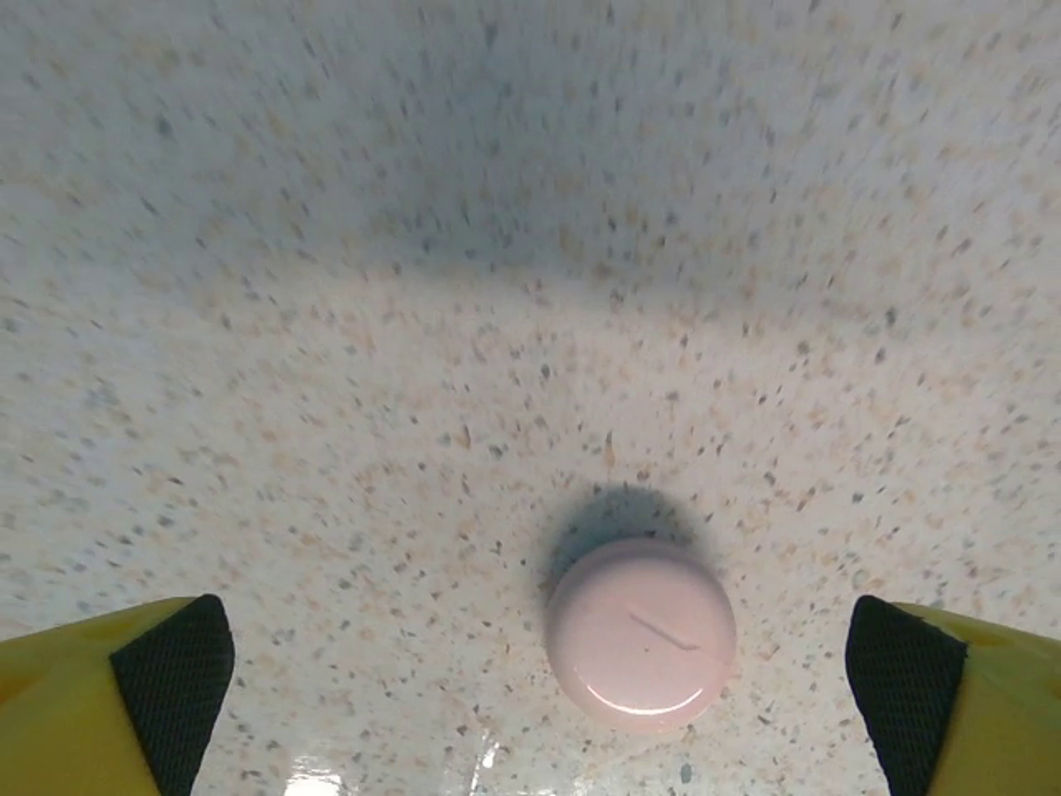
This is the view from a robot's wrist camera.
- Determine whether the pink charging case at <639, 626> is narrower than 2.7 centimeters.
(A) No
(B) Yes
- A
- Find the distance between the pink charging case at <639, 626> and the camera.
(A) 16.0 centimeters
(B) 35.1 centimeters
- A
